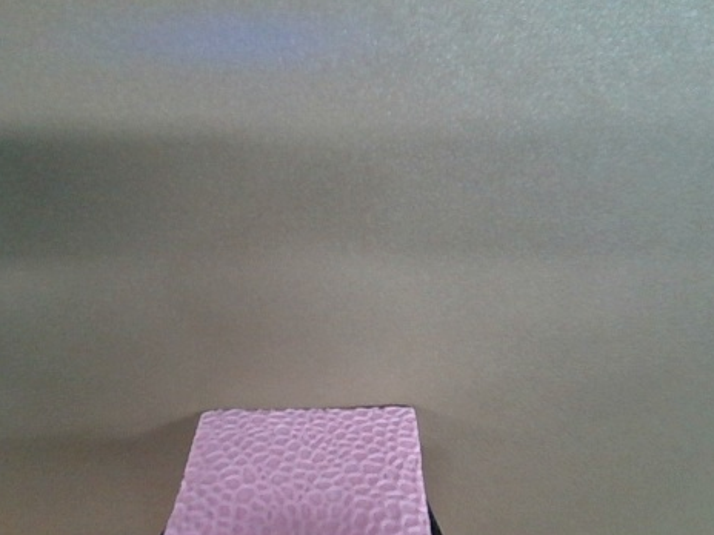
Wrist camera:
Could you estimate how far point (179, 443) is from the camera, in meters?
Maybe 0.167 m.
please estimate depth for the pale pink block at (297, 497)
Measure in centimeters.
Roughly 13.0 cm from the viewpoint.
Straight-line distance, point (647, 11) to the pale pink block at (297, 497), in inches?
Looks like 5.4 in.
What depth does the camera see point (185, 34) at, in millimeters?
Around 137 mm.
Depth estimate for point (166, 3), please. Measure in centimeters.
13.5 cm or so.
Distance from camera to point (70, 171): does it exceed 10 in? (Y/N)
N.
